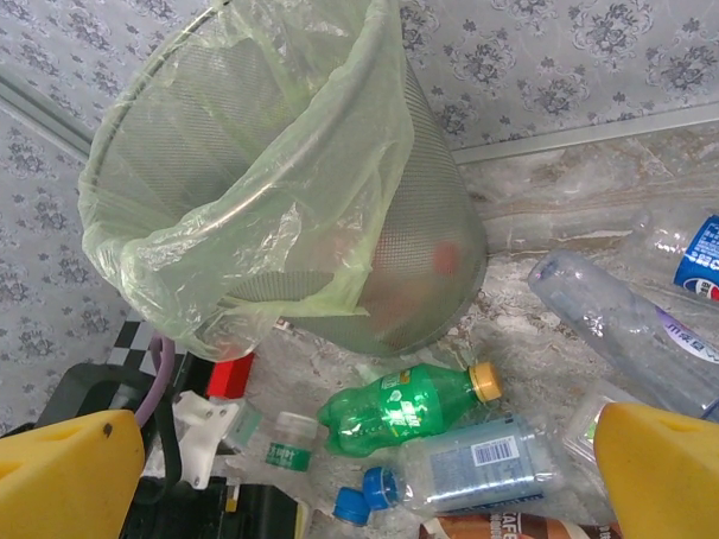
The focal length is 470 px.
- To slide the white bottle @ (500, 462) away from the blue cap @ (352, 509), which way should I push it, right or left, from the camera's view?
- right
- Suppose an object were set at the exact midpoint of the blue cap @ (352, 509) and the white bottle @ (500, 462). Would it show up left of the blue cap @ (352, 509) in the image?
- no
